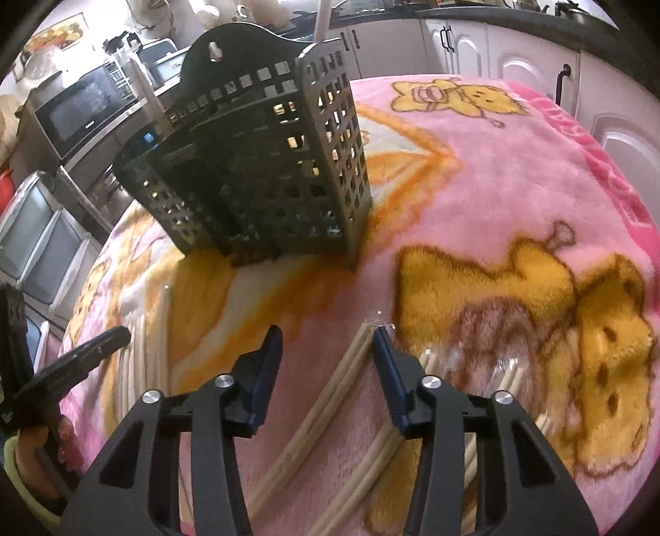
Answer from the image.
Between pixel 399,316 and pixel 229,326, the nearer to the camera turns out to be pixel 399,316.
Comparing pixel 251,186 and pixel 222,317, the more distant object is pixel 222,317.
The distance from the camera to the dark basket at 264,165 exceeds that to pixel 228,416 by 0.045 m.
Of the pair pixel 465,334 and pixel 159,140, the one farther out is pixel 159,140.
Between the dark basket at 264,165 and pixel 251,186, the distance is 0.019 m.
